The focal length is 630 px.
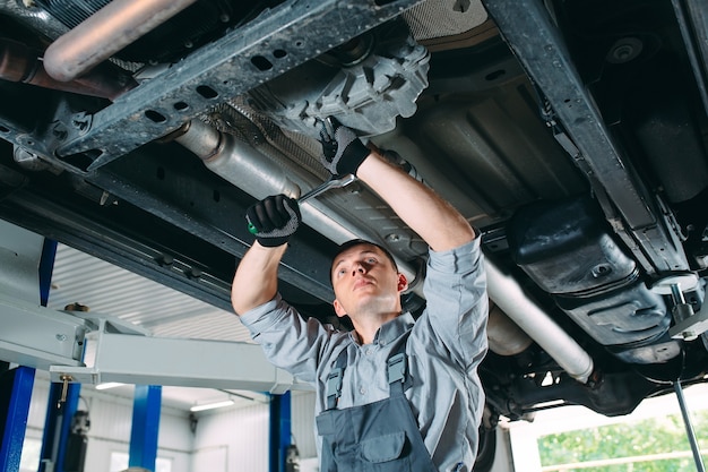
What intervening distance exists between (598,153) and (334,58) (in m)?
0.68

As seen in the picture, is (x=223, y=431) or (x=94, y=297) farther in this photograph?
(x=223, y=431)

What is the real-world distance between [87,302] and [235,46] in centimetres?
421

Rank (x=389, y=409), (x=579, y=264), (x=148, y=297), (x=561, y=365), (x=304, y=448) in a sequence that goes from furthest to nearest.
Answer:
(x=304, y=448)
(x=148, y=297)
(x=561, y=365)
(x=579, y=264)
(x=389, y=409)

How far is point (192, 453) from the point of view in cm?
1120

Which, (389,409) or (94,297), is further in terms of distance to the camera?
(94,297)

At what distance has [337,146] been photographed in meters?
1.40

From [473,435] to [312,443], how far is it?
8676 millimetres

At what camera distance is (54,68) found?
45.0 inches

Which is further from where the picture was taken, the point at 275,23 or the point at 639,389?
the point at 639,389

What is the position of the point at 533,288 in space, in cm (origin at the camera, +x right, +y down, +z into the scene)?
(82, 24, 288)

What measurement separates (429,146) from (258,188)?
55cm

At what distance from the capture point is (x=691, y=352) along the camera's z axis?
3502 mm

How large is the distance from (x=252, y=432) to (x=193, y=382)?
8.66 meters

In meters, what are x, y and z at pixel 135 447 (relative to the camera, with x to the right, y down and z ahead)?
(-1.28, 1.24, 3.66)

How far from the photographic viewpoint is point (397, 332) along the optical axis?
164 centimetres

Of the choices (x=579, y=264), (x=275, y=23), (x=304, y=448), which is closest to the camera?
(x=275, y=23)

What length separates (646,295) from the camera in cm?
243

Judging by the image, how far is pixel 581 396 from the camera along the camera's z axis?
12.3 feet

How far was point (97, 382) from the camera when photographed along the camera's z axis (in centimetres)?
204

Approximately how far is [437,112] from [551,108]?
42cm

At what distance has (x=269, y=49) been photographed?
1093 millimetres

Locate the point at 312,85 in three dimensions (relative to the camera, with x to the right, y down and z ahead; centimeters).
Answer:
(-9, -33, 135)
